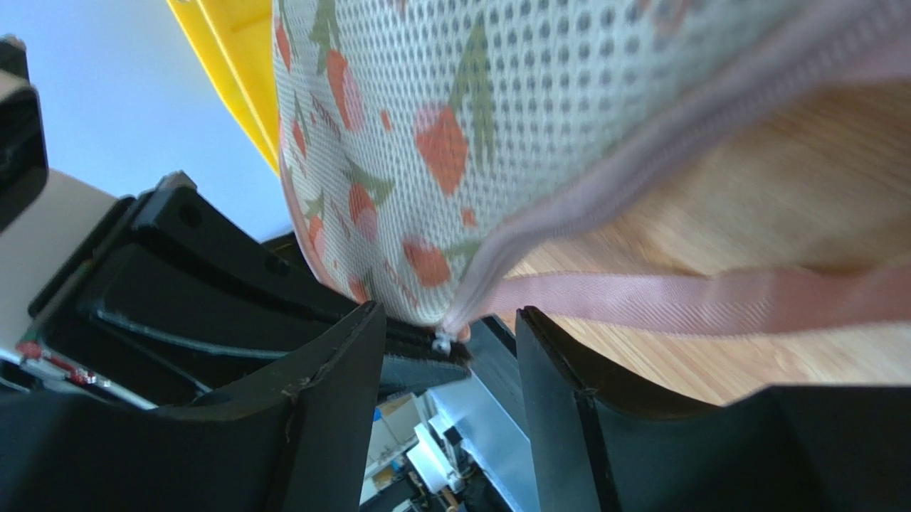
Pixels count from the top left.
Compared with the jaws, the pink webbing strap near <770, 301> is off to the right.
